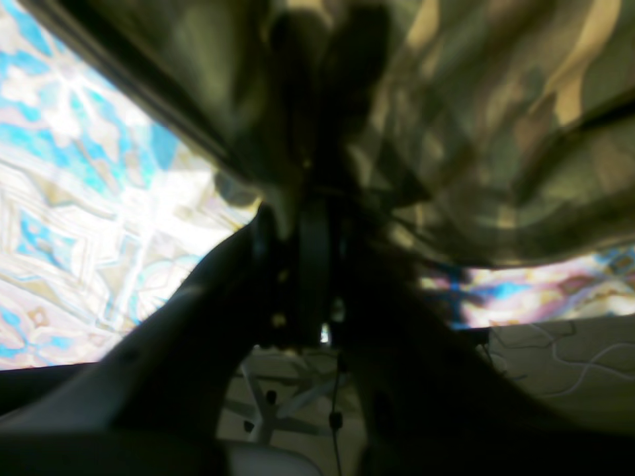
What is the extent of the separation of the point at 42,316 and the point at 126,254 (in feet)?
0.271

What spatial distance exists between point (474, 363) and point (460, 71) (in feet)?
0.266

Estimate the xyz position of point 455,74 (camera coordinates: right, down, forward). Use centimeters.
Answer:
(3.9, -4.6, 10.4)

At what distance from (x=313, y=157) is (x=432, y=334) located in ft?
0.227

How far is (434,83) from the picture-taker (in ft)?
0.347

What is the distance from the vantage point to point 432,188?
0.397 ft

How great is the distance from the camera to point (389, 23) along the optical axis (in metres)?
0.099

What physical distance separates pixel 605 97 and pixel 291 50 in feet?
0.296

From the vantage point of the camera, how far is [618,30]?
0.096 metres

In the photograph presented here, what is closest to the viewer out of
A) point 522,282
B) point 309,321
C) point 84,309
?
point 309,321

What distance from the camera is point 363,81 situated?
108 millimetres

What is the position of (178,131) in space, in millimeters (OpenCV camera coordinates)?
(-48, -37, 123)

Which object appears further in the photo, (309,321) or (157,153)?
(157,153)

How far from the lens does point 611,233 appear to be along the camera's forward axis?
0.118 m

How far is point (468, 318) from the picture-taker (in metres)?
0.148

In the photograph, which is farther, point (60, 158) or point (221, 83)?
point (60, 158)

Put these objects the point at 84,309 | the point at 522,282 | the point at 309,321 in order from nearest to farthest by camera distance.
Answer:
the point at 309,321
the point at 522,282
the point at 84,309

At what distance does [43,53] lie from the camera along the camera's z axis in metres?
0.121

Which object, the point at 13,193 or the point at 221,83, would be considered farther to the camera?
the point at 13,193

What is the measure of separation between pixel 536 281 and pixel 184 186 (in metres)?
0.140

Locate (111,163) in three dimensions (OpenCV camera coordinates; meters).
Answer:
(-0.083, -0.030, 0.141)

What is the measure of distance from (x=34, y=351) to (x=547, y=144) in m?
0.286

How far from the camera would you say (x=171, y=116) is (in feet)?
0.373
